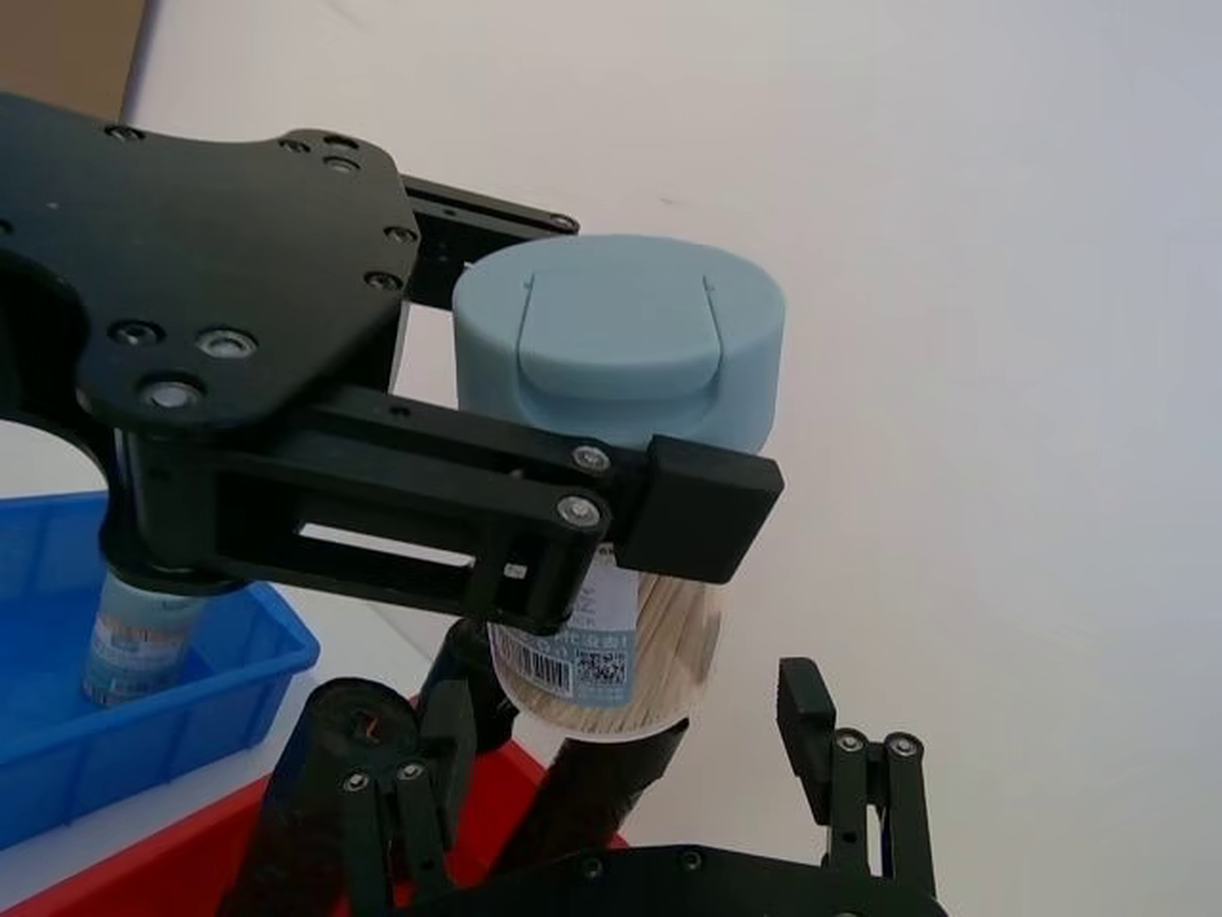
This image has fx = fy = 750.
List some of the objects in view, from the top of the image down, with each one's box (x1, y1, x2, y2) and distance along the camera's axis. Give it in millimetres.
blue plastic bin: [0, 495, 319, 848], 324 mm
red plastic bin: [4, 743, 542, 917], 309 mm

